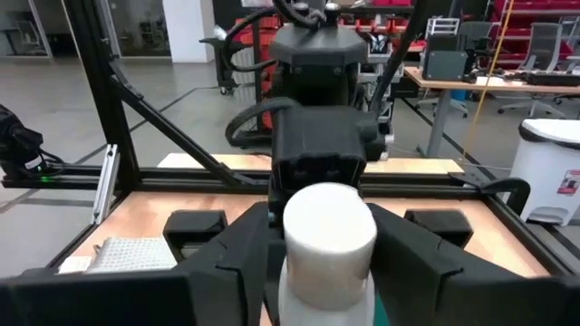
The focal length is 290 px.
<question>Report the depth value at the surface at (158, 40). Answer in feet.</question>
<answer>17.7 feet</answer>
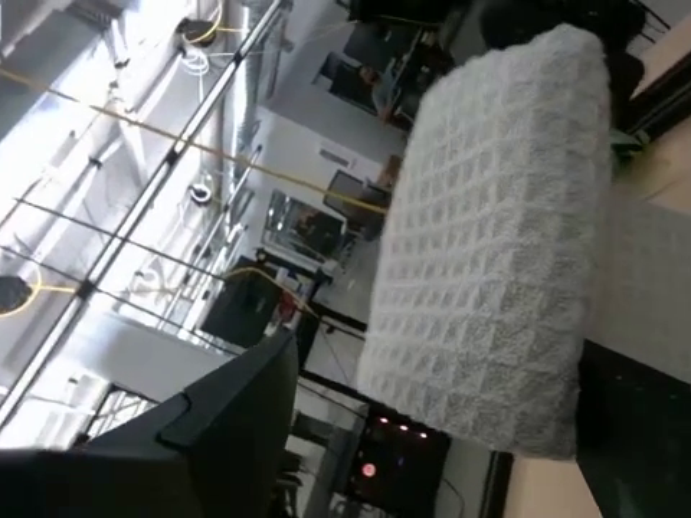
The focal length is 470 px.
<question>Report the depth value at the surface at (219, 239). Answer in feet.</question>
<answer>15.9 feet</answer>
